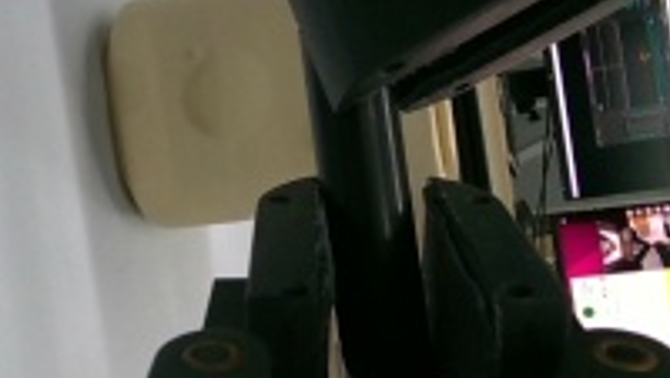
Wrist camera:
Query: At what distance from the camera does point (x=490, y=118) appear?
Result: ~134.2 centimetres
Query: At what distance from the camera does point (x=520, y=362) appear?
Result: ~6.9 centimetres
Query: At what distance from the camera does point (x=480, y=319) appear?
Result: ~7.1 centimetres
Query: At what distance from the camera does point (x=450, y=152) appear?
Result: ~28.7 centimetres
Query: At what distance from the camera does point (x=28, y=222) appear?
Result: ~19.9 centimetres
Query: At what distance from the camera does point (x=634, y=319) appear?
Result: ~167.7 centimetres
